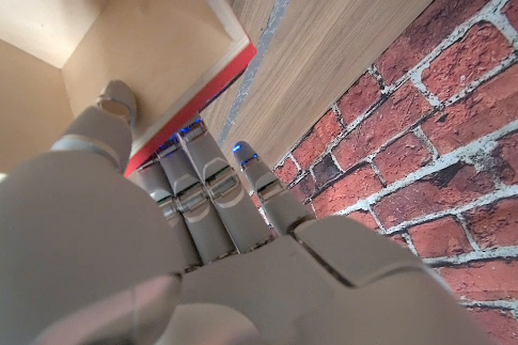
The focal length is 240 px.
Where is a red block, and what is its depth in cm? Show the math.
Position in the image: (507, 279)
Opposite edges: (500, 261), (500, 299)
Size in the image = 299 - 261 = 38 px
Real size ~ 5.5 cm
Distance = focal length * real size / size in the image = 240 * 5.5 / 38 = 34.7 cm
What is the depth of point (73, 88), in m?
0.15
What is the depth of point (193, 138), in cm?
12.6
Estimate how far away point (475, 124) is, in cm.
33.3
